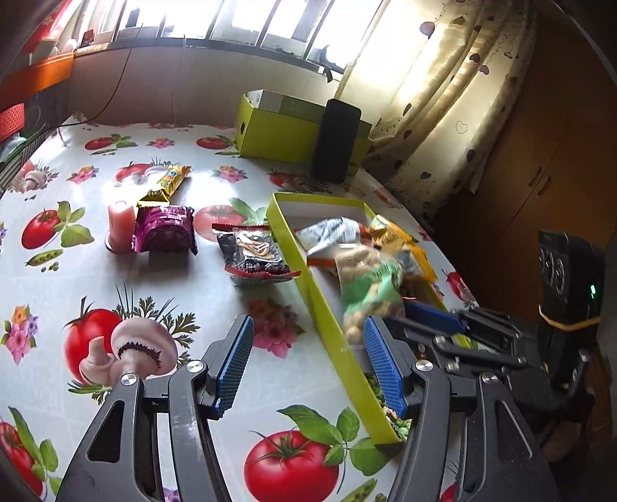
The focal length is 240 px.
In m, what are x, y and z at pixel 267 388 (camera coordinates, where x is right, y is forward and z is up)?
(-0.029, 0.156, -0.095)

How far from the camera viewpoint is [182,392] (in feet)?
0.197

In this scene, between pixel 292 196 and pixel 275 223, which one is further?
pixel 292 196

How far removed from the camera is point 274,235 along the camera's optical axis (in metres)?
0.265

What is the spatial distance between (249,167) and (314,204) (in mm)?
151

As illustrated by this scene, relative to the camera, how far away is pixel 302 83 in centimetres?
54.6

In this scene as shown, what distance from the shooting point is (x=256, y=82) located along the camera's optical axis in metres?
0.505

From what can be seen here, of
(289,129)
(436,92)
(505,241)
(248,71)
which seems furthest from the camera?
(505,241)

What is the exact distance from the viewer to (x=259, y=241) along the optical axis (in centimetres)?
23.3

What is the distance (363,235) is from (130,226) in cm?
22.9

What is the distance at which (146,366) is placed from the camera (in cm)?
12.9

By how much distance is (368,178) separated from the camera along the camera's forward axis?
0.541 meters

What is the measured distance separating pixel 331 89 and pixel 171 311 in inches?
27.94

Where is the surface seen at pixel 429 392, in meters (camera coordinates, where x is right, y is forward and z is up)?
(0.040, 0.061, -0.043)

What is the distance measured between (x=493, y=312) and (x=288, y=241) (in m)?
0.211

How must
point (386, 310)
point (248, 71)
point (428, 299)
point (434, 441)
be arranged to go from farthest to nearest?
point (248, 71)
point (428, 299)
point (386, 310)
point (434, 441)

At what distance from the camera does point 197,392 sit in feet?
0.215

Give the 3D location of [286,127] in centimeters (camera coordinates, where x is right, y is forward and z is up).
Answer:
(-3.7, 38.2, 23.8)

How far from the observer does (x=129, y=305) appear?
5.97 inches

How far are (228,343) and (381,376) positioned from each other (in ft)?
0.216

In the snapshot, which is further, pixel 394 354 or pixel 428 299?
pixel 428 299

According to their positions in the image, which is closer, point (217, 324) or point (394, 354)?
point (394, 354)

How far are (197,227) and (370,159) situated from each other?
67.0 cm
